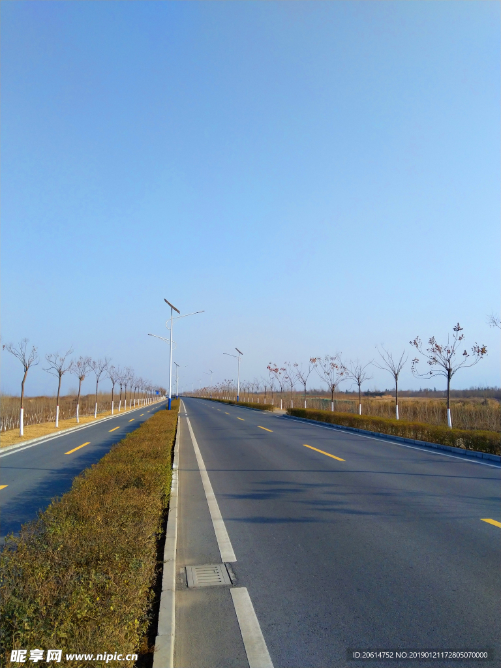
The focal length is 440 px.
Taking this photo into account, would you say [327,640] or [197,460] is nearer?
[327,640]

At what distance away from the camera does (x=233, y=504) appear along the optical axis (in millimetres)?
7340

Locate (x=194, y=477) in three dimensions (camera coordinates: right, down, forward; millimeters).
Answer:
(-1240, 3184, 9680)

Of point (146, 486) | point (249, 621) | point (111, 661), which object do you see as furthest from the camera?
point (146, 486)

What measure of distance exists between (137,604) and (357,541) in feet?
10.5

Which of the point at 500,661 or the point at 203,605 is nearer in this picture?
the point at 500,661

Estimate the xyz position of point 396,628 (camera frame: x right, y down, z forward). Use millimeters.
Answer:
(1160, 2334, 3449)

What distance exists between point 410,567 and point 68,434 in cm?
1887

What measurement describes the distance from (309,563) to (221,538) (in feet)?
4.65

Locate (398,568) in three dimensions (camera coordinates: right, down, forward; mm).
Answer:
(1574, 2487, 4617)

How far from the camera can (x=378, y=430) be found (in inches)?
787

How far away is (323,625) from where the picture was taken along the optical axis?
353cm

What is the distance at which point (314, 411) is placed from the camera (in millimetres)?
29453

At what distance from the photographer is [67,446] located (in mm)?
15609

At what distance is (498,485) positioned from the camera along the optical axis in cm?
869

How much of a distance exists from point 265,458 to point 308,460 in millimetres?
1196

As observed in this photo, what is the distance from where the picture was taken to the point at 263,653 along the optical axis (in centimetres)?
317

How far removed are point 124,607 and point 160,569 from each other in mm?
1709

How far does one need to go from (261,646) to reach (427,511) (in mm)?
4369

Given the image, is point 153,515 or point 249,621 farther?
point 153,515

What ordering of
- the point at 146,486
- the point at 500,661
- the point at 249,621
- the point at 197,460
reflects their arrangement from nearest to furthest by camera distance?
the point at 500,661 < the point at 249,621 < the point at 146,486 < the point at 197,460

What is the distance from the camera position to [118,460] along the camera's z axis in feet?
26.8

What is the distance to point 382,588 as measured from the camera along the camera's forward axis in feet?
13.6
